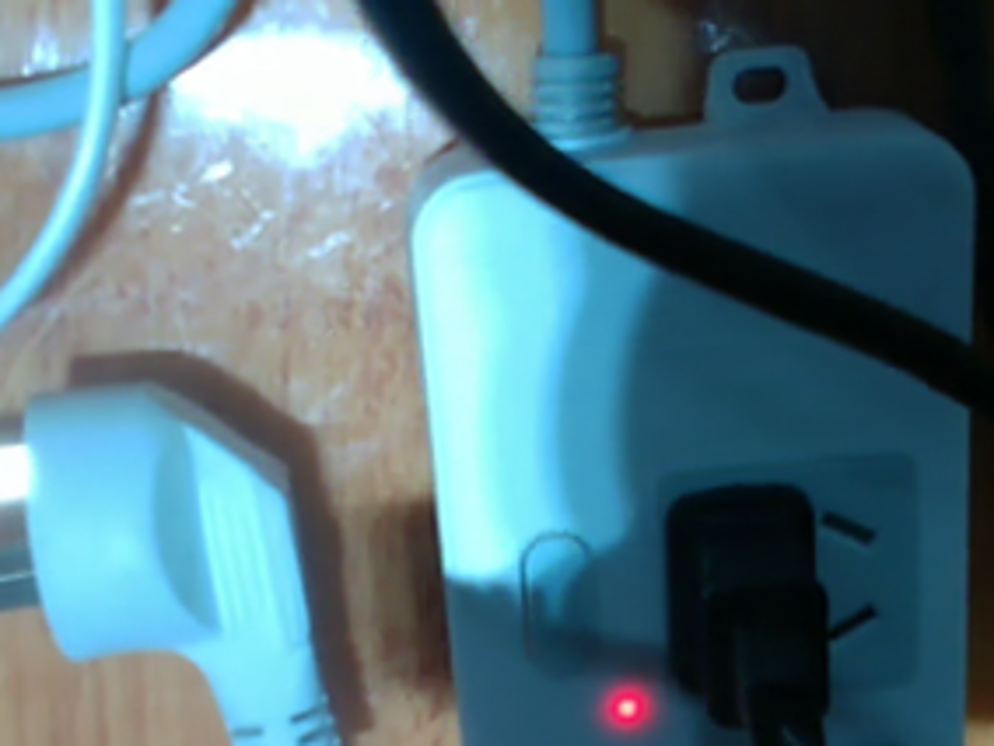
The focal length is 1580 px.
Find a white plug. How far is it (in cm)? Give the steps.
Pixel: (155, 569)
Edge pixels: (106, 657), (243, 441)
Apparent size = sqrt((243 - 106)**2 + (657 - 441)**2) = 256 px
Real size ~ 3.4 cm
Depth = focal length * real size / apparent size = 1580 * 3.4 / 256 = 21.0 cm
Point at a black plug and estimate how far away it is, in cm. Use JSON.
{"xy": [747, 604], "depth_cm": 19.5}
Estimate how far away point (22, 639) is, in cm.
24.1
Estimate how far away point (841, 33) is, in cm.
21.7
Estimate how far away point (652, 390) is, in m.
0.200
